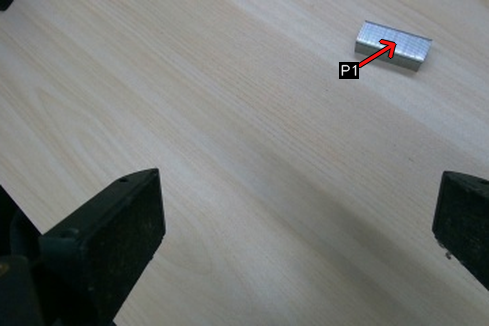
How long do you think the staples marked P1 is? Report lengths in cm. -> Roughly 3.4 cm at its longest.
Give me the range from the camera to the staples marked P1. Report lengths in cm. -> Approximately 14.3 cm.
